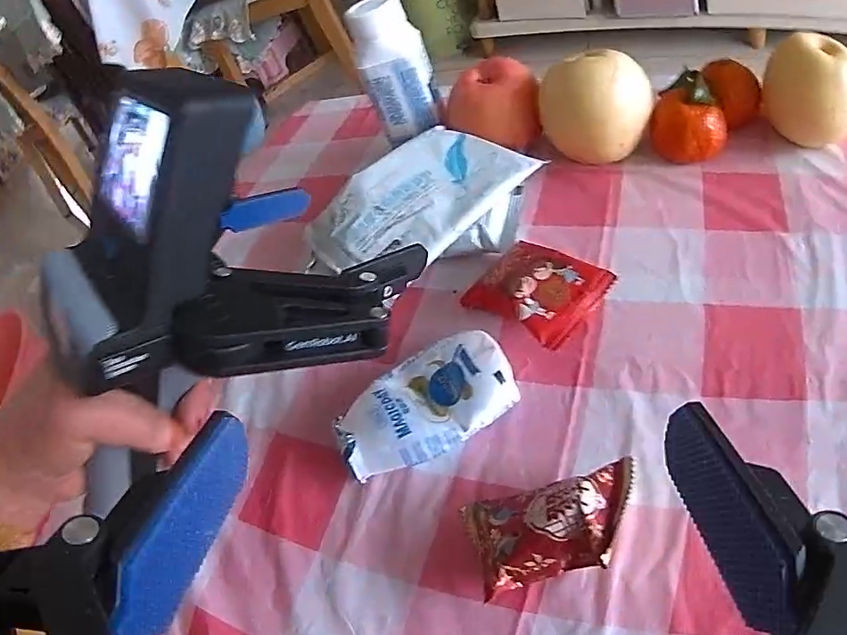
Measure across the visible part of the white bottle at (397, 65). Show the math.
True size ≈ 5.0 cm
Endpoints: (362, 79), (427, 55)
Size in pixels = sqrt((427 - 362)^2 + (79 - 55)^2) = 69 px
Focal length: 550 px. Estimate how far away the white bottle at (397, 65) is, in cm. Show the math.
Depth = focal length * true size / size in pixels = 550 * 5.0 / 69 = 39.9 cm
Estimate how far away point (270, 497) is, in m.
0.27
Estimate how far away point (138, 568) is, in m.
0.06
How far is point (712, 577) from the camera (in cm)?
18.2
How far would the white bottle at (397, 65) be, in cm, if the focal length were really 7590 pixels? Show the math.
Depth = focal length * true size / size in pixels = 7590 * 5.0 / 69 = 550.0 cm
